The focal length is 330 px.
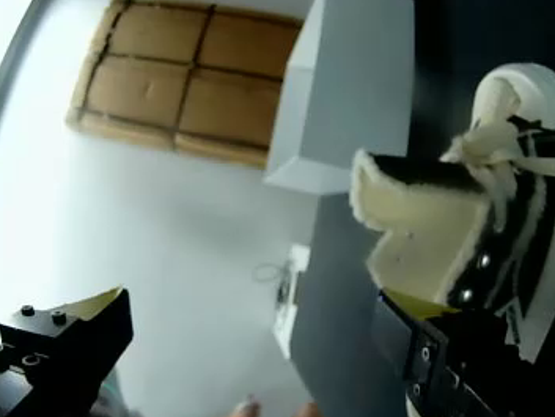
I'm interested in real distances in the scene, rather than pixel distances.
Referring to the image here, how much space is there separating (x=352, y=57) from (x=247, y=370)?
5.186ft

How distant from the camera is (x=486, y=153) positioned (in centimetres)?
14.8

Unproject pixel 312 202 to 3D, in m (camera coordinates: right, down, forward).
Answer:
(0.167, -0.030, 1.619)

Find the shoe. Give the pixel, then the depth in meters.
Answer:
(507, 197), 0.139 meters

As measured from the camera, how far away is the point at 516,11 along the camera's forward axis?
200 mm

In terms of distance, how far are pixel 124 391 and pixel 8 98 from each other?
1783 millimetres

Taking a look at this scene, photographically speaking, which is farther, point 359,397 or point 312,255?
point 312,255

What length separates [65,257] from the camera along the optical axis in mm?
1426

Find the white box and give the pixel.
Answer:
[359,90]

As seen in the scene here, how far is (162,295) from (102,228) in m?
0.43

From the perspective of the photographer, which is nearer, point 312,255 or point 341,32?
point 341,32

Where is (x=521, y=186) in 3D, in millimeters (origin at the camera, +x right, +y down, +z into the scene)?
(128, -8, 141)

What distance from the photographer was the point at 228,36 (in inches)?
58.95

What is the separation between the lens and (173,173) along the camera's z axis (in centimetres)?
152.6

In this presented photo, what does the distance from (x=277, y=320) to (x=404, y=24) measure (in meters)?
1.39

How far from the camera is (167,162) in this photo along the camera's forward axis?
4.998ft

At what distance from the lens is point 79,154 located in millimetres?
1449

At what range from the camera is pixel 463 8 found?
287 millimetres

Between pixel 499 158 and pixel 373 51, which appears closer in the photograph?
pixel 499 158
